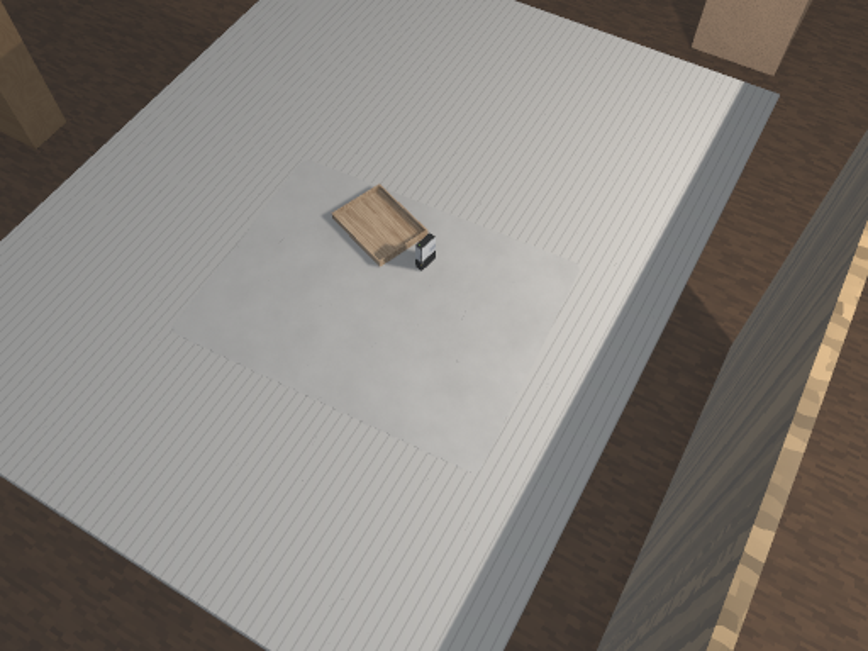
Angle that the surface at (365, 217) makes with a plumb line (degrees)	90
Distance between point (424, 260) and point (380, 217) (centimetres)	12.1
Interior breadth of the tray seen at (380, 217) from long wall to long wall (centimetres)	8.9
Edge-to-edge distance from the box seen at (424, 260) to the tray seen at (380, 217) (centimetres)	3.0
